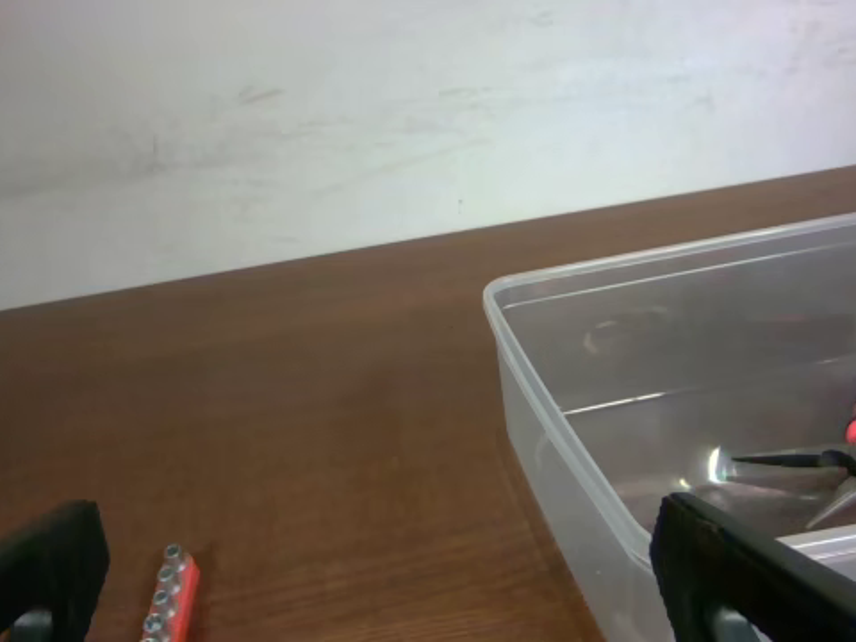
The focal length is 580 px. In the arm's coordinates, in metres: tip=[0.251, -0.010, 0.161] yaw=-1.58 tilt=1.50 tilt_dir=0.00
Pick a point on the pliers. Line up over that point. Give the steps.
Pliers: at (855, 457)
Where the gripper would land: below the picture
Error right in the picture ~ 0.217 m
Error up in the picture ~ 0.149 m
Picture right, in the arm's axes = (cos(yaw), sin(yaw)) = (cos(-1.58), sin(-1.58)) = (-0.009, -1.000)
Picture up, in the arm's axes = (-sin(yaw), cos(yaw)) = (1.000, -0.009)
Move = error right * picture right + error up * picture up = 0.217 * (-0.009, -1.000) + 0.149 * (1.000, -0.009) = (0.147, -0.218) m
Goal = tip + move = (0.251, -0.010) + (0.147, -0.218) = (0.398, -0.228) m
Distance to move = sqrt(0.147**2 + (-0.218)**2) = 0.263 m
Lined up already (within 0.02 m)? 0.263 >= 0.02, so no
